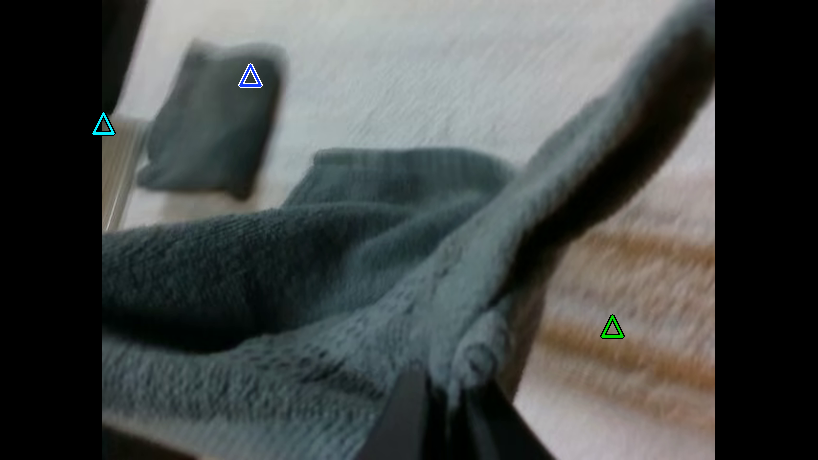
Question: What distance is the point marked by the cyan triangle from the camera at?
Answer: approximately 617mm

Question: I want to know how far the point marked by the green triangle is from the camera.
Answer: approximately 341mm

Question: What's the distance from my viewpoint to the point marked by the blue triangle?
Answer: approximately 508mm

